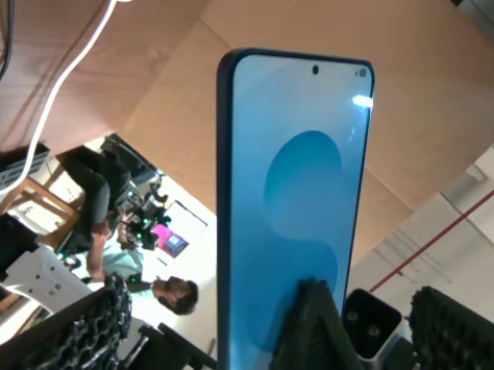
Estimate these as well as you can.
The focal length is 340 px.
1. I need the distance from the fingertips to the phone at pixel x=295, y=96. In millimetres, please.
Distance is 71 mm.
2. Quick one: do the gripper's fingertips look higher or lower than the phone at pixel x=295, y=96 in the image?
The gripper's fingertips are lower in the image.
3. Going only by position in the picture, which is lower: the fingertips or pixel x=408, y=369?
Pixel x=408, y=369 is lower in the picture.
